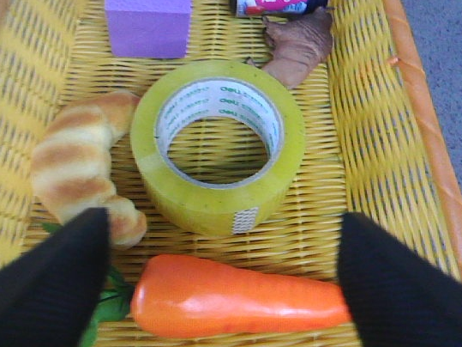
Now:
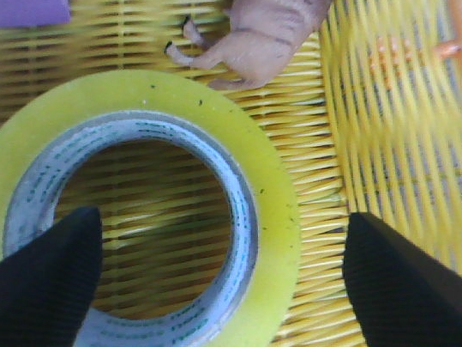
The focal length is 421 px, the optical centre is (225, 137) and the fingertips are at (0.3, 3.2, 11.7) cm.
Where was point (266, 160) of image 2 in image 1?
[288, 103]
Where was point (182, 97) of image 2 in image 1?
[246, 72]
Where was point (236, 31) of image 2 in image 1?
[276, 59]
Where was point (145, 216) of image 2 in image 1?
[217, 158]
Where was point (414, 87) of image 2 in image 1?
[378, 85]
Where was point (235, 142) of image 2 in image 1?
[272, 93]
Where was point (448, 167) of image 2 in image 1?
[398, 124]
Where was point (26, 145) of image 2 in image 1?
[167, 88]
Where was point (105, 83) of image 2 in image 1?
[207, 64]
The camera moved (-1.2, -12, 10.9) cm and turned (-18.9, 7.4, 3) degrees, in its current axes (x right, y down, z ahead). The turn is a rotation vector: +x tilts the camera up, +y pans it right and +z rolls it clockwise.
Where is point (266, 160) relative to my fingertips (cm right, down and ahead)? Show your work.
In image 1: (288, 103)
Lens distortion: small
Without the rotation = (288, 103) rotated by (18.9, -7.4, -3) degrees = (230, -47)
Shift in y = -47 − 160 = -207 px
Pixels from centre = -47 − 137 = -184 px
Depth = (focal length × move down − pixels from centre × move ahead) ÷ shift = (421 × (-12) − (-184) × 10.9) ÷ (-207) = (-5052 − (-2005.6)) ÷ (-207) = -3046.4 ÷ (-207) = 14.7 cm
Right of the camera = (x − centre x) × depth ÷ focal length = (266 − 225) × 14.7 ÷ 421 = 1.4 cm
Down from the camera = (y − centre y) × depth ÷ focal length = (160 − 137) × 14.7 ÷ 421 = 0.8 cm
Offset = (right, down, depth) − fingertips = (1.4, 0.8, 14.7) − (0.3, 3.2, 11.7) = (1.1, -2.4, 3.0) cm
Between the fingers? no
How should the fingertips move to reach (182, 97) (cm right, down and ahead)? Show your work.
In image 1: (246, 72)
Lens distortion: small
Without the rotation = (246, 72) rotated by (18.9, -7.4, -3) degrees = (182, -84)
Shift in y = -84 − 97 = -181 px
Pixels from centre = -84 − 137 = -221 px
Depth = (focal length × move down − pixels from centre × move ahead) ÷ shift = (421 × (-12) − (-221) × 10.9) ÷ (-181) = (-5052 − (-2408.9)) ÷ (-181) = -2643.1 ÷ (-181) = 14.6 cm
Right of the camera = (x − centre x) × depth ÷ focal length = (182 − 225) × 14.6 ÷ 421 = -1.5 cm
Down from the camera = (y − centre y) × depth ÷ focal length = (97 − 137) × 14.6 ÷ 421 = -1.4 cm
Offset = (right, down, depth) − fingertips = (-1.5, -1.4, 14.6) − (0.3, 3.2, 11.7) = (-1.8, -4.6, 2.9) cm
Between the fingers? no
